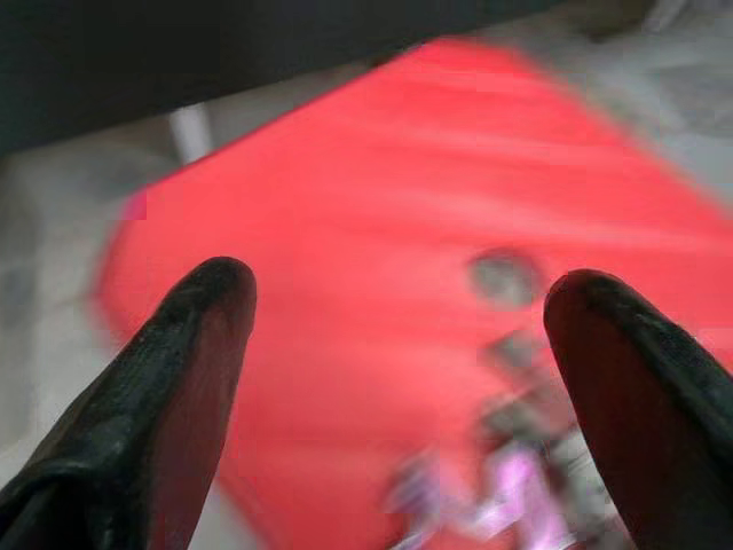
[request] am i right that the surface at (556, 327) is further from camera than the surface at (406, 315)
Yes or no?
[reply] no
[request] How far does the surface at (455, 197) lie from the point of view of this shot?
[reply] about 22.1 cm
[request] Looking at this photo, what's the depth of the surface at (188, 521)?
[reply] about 6.6 cm
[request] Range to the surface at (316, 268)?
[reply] about 19.2 cm
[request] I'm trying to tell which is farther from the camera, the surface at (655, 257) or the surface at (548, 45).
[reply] the surface at (548, 45)
